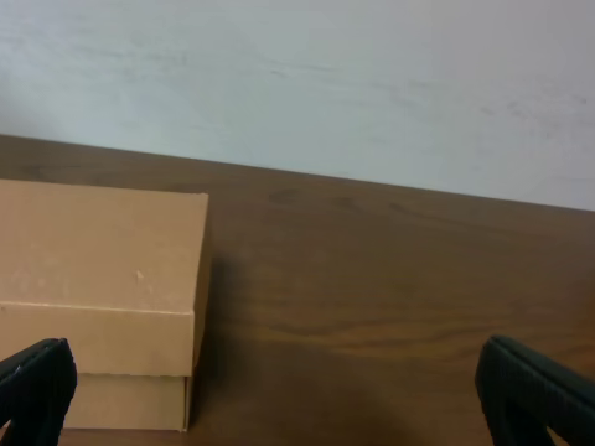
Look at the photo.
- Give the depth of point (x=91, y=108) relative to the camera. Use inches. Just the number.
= 22.7
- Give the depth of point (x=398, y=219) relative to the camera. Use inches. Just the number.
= 21.2
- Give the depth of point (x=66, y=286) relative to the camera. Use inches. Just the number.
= 7.5
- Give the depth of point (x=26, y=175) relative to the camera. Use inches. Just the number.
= 19.1
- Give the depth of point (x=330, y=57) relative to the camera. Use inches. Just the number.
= 21.5
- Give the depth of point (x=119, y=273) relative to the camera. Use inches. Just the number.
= 8.1
